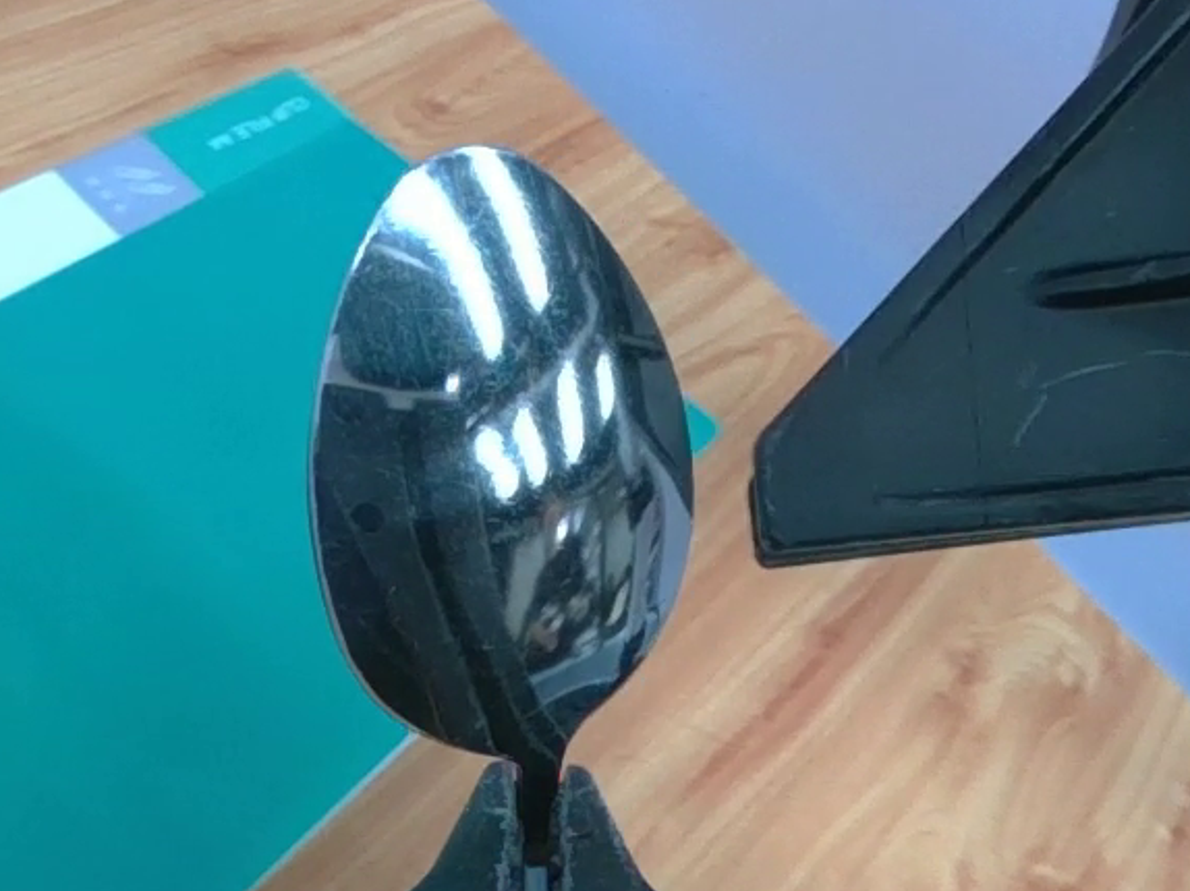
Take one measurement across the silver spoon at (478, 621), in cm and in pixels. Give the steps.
Actual span ≈ 3.2 cm
Edge pixels: (332, 621), (666, 621)
Span in the image = 666 − 332 = 334 px
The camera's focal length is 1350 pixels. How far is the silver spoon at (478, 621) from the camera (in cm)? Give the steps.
Distance = focal length × actual span / span in the image = 1350 × 3.2 / 334 = 12.9 cm
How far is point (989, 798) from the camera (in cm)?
55.5
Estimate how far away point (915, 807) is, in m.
0.535
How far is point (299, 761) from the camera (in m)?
0.408
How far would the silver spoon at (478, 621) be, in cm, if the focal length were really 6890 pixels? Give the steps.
Distance = focal length × actual span / span in the image = 6890 × 3.2 / 334 = 66.0 cm
